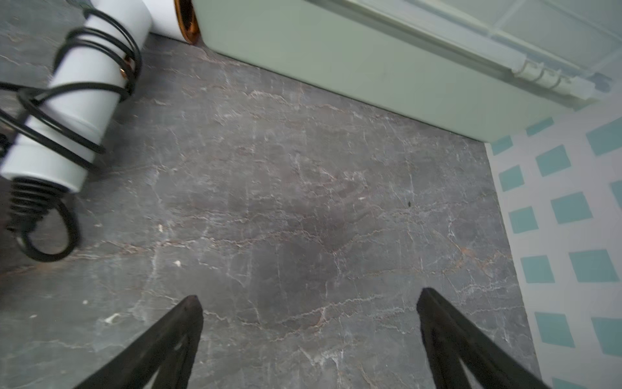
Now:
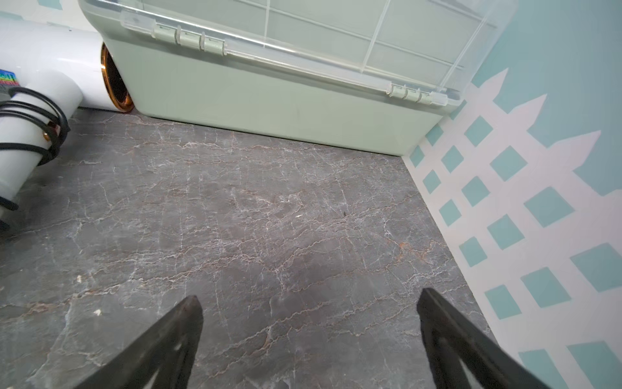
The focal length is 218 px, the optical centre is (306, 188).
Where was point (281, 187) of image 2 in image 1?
[346, 161]
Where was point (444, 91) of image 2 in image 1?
[591, 78]
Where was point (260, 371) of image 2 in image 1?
[313, 345]
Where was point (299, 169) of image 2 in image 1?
[368, 141]
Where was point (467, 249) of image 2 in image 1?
[530, 265]
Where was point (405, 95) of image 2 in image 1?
[538, 78]
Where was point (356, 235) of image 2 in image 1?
[417, 231]
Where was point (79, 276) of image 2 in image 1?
[160, 226]
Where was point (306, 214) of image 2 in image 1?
[370, 197]
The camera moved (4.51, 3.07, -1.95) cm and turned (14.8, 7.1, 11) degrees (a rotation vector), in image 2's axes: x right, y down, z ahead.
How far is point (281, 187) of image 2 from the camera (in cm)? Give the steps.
Same point in image 1: (346, 161)
Lens distortion: small
With the camera's turn undone = (346, 161) rotated by (-14.8, -7.1, -11) degrees = (318, 213)
Disparity in x = 318 − 281 = 37 px
Pixels from centre = 318 − 306 = 12 px
Depth = (focal length × move right − pixels from centre × move ahead) ÷ disparity = (218 × 4.51 − 12 × (-1.95)) ÷ 37 = (983.18 − (-23.4)) ÷ 37 = 1006.58 ÷ 37 = 27.2 cm
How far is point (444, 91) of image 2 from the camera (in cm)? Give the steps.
Same point in image 1: (591, 78)
Lens distortion: small, but non-square pixels can throw off triangulation
Depth by eye ≈ 27.5 cm
